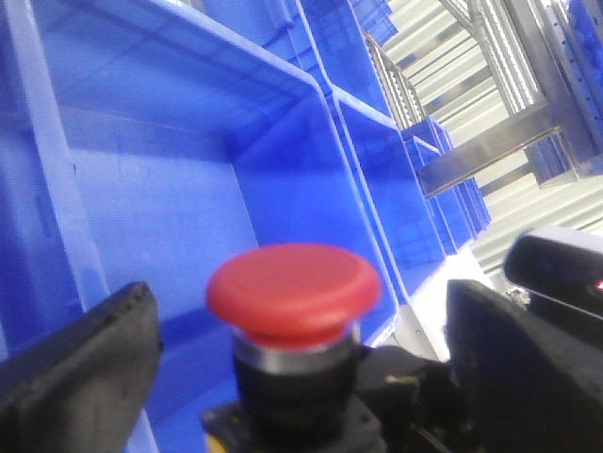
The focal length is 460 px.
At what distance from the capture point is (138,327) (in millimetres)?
92

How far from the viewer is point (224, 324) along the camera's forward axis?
52.5cm

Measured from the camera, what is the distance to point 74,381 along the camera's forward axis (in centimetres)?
7.1

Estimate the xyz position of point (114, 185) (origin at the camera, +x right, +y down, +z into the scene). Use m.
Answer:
(-0.184, -0.020, 0.454)

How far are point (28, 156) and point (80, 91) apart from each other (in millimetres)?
223

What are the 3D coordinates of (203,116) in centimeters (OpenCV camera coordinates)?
(-12.1, -10.8, 56.4)

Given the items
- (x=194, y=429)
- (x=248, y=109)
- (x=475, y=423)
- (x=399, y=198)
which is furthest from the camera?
(x=399, y=198)

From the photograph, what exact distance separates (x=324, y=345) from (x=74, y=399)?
0.045 m

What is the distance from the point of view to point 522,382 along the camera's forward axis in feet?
0.273

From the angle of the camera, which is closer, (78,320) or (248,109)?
(78,320)

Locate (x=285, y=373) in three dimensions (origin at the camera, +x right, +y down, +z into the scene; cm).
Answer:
(-0.3, 3.5, 9.7)

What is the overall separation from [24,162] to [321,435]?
0.181 m

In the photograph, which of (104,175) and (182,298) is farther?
(182,298)

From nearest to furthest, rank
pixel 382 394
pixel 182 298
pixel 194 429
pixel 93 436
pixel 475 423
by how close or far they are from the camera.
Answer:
pixel 93 436 < pixel 475 423 < pixel 382 394 < pixel 194 429 < pixel 182 298

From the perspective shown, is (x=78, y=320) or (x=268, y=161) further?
(x=268, y=161)

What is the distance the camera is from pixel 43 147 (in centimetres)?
20.5

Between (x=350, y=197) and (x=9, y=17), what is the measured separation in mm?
429

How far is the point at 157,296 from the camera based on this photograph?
45.5cm

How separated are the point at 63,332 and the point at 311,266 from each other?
49 millimetres

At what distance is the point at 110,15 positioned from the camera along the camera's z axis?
12.82 inches

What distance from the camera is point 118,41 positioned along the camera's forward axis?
357mm

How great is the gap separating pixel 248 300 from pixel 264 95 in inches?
19.73

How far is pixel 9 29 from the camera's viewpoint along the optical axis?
212mm
